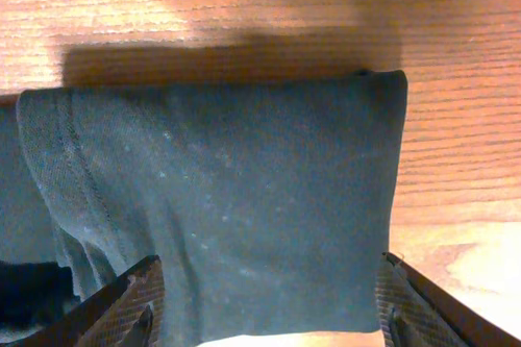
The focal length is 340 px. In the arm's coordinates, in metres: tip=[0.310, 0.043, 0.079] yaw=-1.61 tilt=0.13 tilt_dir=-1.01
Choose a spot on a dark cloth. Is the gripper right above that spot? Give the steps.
Dark cloth: pixel (227, 178)
Going straight down, the gripper lands at: (253, 189)
Error right in the picture ≈ -0.011 m
Error up in the picture ≈ 0.006 m
Picture right, in the arm's axes = (cos(yaw), sin(yaw)) = (cos(-1.61), sin(-1.61)) = (-0.039, -0.999)
Picture up, in the arm's axes = (-sin(yaw), cos(yaw)) = (0.999, -0.039)
Move = error right * picture right + error up * picture up = -0.011 * (-0.039, -0.999) + 0.006 * (0.999, -0.039) = (0.006, 0.011) m
Goal = tip + move = (0.310, 0.043) + (0.006, 0.011) = (0.316, 0.054) m
Length of the move = sqrt(0.006^2 + 0.011^2) = 0.013 m
Lined up (within 0.02 m)? 0.013 < 0.02, so yes
